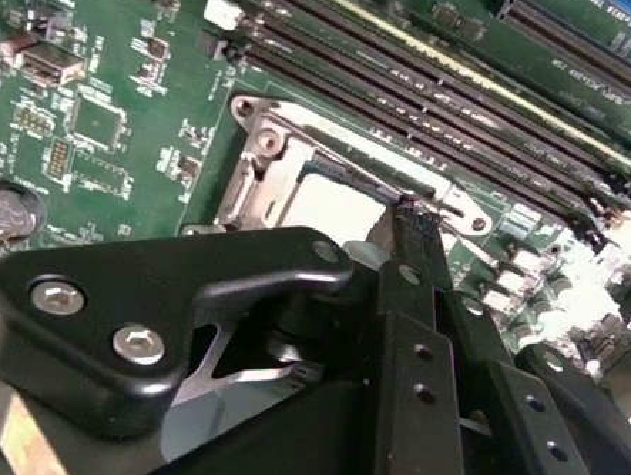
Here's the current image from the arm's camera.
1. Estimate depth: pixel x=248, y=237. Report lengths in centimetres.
about 10.7 cm
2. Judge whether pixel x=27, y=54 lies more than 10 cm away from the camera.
yes
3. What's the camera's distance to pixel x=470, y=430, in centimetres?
about 8.8 cm
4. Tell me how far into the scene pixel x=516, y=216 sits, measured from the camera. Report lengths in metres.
about 0.205 m
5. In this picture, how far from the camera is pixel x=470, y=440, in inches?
about 3.4 in
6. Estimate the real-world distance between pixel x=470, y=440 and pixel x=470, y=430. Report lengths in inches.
about 0.1 in
